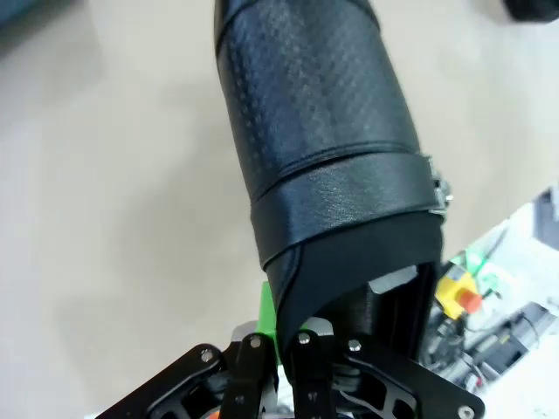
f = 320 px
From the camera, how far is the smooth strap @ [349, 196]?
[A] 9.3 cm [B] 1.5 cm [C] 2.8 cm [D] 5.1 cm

[A]

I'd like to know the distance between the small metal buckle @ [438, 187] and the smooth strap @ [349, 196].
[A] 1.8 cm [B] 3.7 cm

[B]

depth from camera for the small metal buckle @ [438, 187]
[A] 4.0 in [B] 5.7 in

[A]

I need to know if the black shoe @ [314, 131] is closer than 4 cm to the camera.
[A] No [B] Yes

[A]

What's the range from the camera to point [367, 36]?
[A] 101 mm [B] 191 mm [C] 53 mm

[A]

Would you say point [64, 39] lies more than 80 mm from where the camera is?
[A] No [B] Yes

[B]

